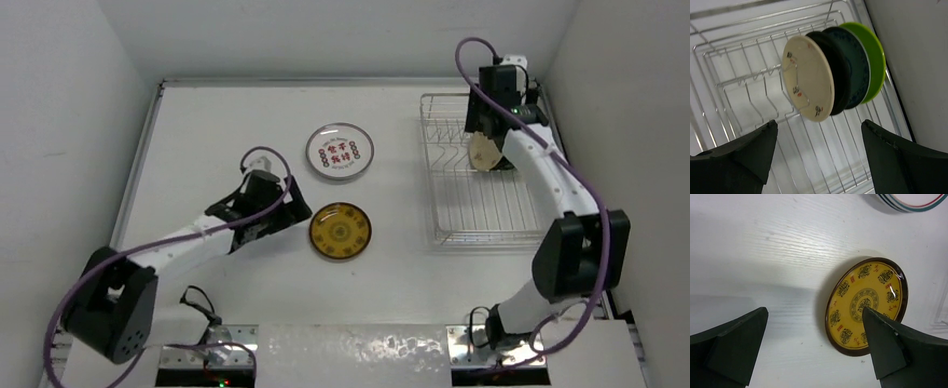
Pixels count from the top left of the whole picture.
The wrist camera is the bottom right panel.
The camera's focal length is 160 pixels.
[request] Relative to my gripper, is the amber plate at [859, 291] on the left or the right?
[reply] right
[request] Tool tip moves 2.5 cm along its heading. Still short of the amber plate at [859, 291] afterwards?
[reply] yes
